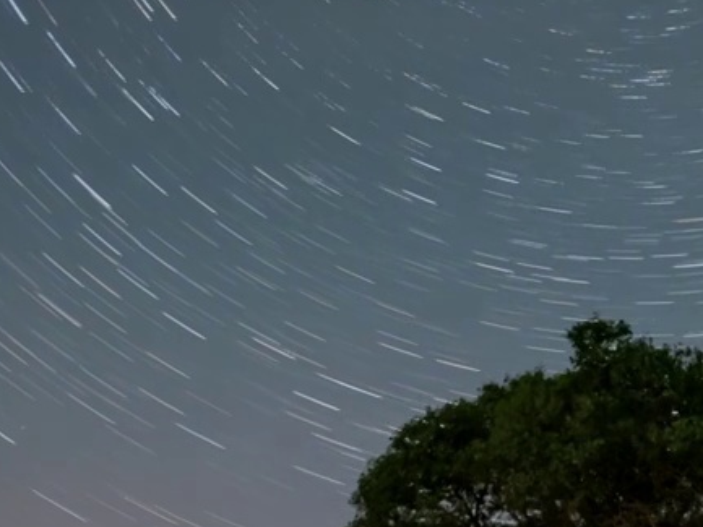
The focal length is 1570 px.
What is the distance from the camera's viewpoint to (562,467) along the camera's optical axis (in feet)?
72.1

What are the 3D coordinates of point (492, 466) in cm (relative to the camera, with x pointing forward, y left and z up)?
(2317, -210, -303)

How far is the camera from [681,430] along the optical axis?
21.9m

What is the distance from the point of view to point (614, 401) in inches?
895

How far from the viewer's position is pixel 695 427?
21914mm

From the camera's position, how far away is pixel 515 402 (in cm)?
2350

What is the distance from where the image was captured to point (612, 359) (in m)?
23.4

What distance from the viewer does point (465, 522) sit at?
23794 mm

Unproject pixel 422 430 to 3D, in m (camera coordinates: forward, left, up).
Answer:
(24.83, -1.14, -2.66)

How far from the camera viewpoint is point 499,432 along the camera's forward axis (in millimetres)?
23141

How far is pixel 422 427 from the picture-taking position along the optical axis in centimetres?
2491
